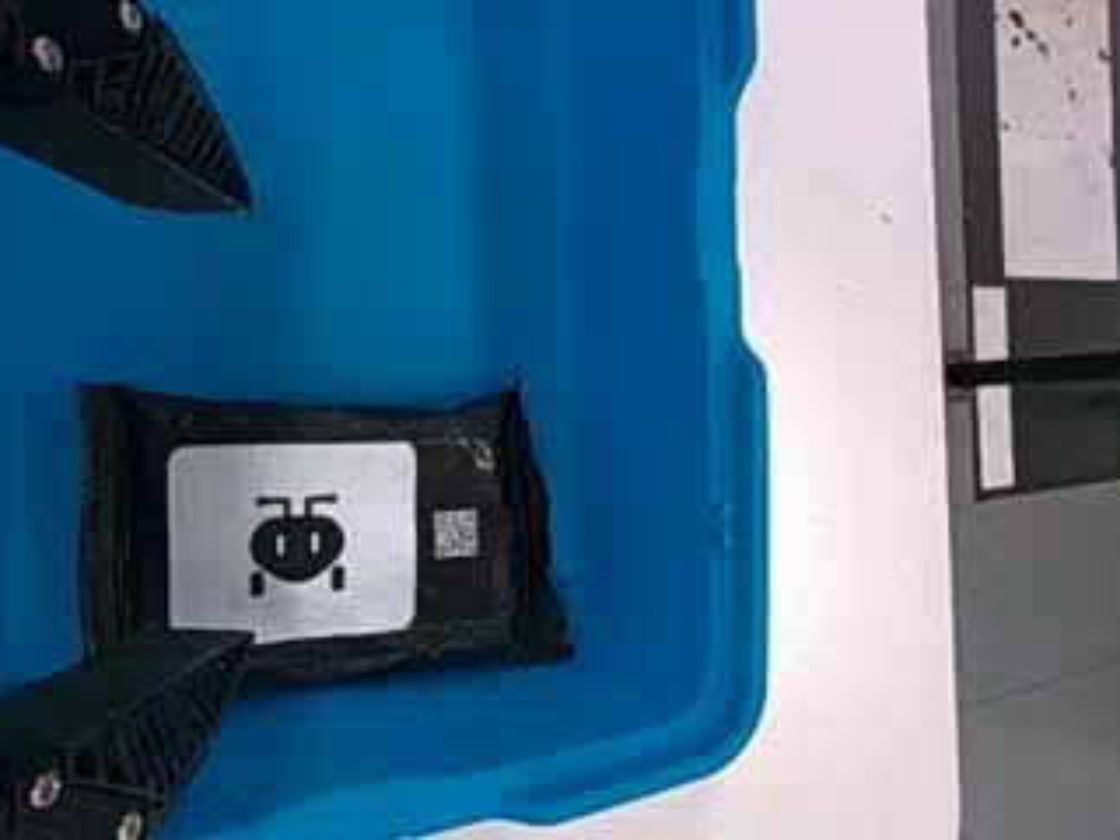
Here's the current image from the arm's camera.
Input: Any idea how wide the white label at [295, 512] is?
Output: 2.7 in
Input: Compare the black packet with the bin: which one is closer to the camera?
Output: the black packet
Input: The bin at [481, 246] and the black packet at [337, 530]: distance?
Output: 4.2 in
